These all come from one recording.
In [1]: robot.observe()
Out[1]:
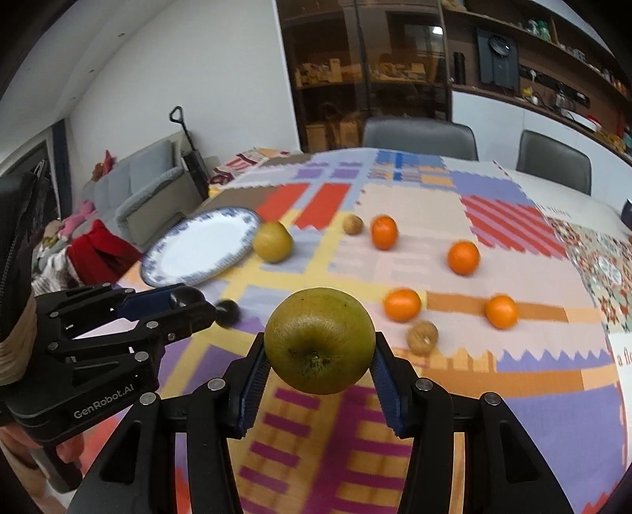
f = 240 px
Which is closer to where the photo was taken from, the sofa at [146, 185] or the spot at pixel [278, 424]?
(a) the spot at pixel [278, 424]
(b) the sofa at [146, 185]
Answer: (a)
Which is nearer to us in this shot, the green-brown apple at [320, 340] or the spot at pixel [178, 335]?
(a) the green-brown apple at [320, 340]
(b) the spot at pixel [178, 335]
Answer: (a)
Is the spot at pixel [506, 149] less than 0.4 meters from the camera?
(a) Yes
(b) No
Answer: (b)
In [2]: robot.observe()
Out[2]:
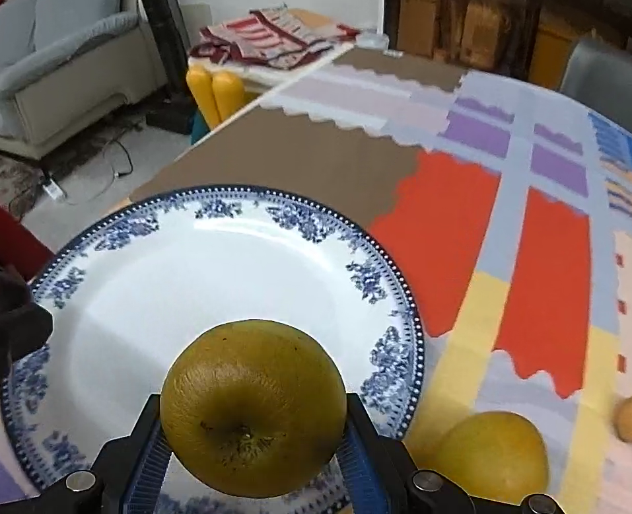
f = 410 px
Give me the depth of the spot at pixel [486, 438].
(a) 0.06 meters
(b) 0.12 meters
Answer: (b)
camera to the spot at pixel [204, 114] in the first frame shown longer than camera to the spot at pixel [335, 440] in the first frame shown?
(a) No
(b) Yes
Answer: (b)
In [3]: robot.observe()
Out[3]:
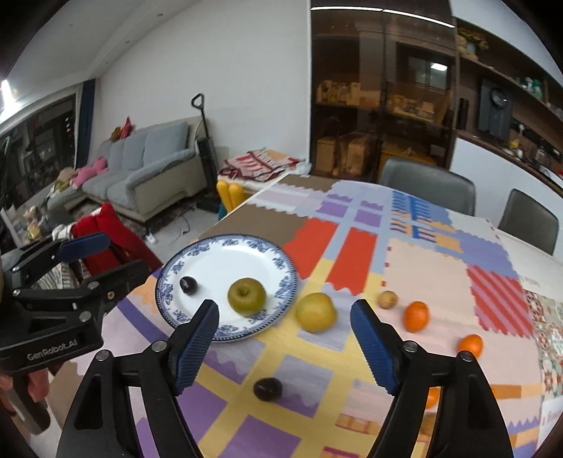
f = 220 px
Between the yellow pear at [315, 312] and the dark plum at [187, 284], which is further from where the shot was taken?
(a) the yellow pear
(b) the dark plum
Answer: (b)
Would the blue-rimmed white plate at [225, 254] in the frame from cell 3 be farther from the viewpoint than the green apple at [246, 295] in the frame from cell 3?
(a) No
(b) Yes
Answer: (b)
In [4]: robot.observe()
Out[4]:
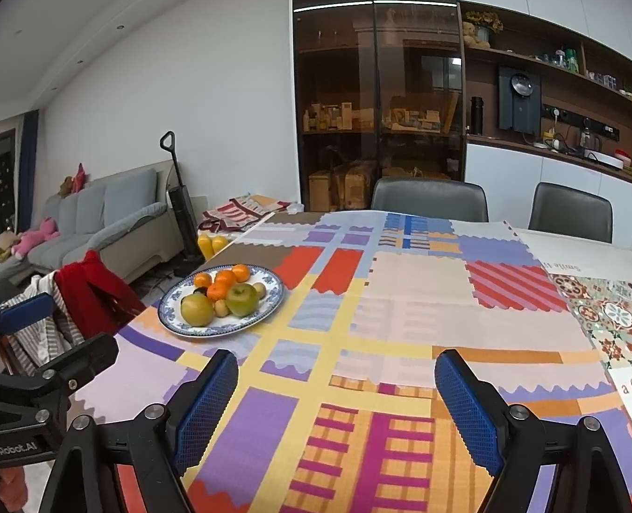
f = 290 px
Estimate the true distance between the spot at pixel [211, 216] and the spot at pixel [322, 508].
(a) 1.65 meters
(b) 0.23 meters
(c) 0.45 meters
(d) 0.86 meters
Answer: (a)
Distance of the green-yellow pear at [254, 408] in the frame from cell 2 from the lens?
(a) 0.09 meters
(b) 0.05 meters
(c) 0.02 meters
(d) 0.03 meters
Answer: (a)
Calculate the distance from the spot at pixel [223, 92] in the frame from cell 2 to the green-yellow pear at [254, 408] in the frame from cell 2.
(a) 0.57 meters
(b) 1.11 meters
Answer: (b)
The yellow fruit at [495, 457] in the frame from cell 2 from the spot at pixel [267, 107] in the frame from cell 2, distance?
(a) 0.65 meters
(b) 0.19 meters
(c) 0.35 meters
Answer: (c)
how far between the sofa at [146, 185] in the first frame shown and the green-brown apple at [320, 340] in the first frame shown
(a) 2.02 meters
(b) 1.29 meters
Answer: (a)
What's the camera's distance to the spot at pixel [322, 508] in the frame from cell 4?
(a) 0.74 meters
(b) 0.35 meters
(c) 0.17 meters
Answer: (c)
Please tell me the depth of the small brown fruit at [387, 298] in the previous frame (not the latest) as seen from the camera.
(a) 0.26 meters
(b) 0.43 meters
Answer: (a)
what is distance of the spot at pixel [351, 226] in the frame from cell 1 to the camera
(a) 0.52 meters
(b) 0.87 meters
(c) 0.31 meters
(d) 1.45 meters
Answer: (c)
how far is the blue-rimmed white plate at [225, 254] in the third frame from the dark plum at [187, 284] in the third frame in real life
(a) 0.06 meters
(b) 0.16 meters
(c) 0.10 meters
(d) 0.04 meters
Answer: (c)
